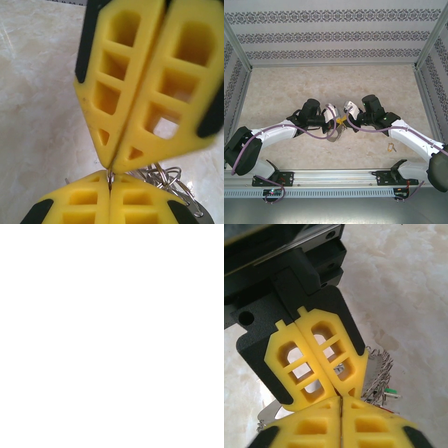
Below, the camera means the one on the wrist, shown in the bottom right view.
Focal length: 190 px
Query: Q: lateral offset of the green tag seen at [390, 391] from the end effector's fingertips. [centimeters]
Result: right 6.4 centimeters
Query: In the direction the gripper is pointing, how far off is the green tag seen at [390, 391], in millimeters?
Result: 118 millimeters
